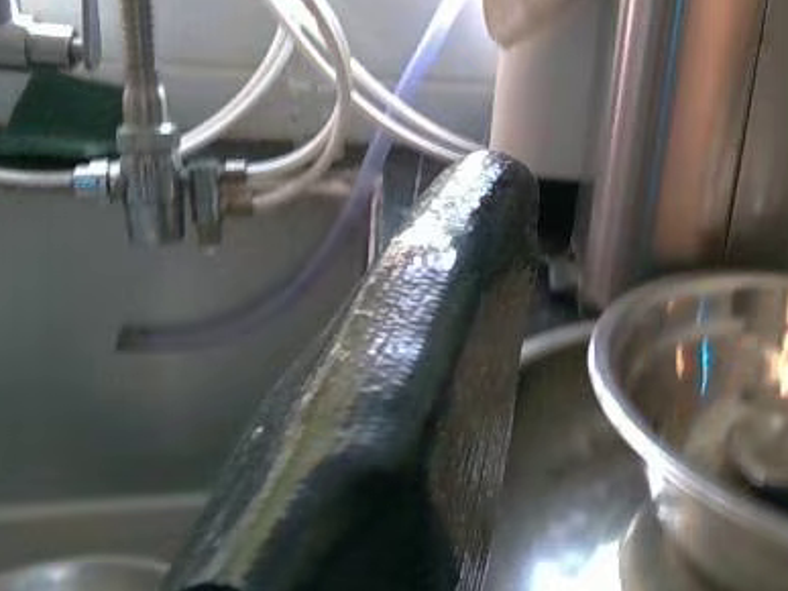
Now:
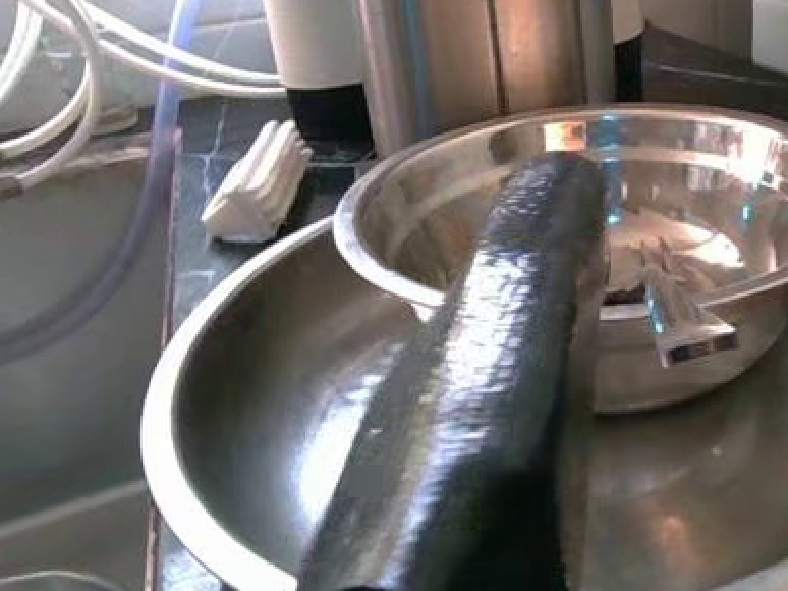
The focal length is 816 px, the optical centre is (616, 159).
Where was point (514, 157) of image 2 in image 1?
[744, 320]
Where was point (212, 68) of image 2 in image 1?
[423, 124]
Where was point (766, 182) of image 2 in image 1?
out of view
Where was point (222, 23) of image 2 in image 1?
[439, 82]
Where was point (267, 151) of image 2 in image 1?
hidden
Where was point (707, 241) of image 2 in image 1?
out of view
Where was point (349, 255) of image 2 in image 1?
[615, 413]
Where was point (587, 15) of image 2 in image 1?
out of view
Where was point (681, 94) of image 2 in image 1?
out of view
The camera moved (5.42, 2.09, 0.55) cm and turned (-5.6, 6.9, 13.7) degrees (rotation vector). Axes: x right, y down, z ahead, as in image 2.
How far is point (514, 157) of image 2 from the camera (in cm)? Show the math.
Same point in image 1: (744, 320)
Lens distortion: small
With the camera's turn undone = (744, 320) rotated by (5.6, -6.9, -13.7) degrees = (669, 215)
Disparity in x = 669 - 514 = 155 px
Pixels from centre = 669 - 616 = 53 px
Depth = (focal length · move right - pixels from centre · move ahead) / disparity = (816 · 5.42 - 53 · 0.55) / 155 = (4422.72 - 29.15) / 155 = 4393.57 / 155 = 28.3 cm
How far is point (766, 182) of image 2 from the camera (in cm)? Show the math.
Same point in image 1: out of view, so can't triangulate
Depth by eye ≈ 25.5 cm
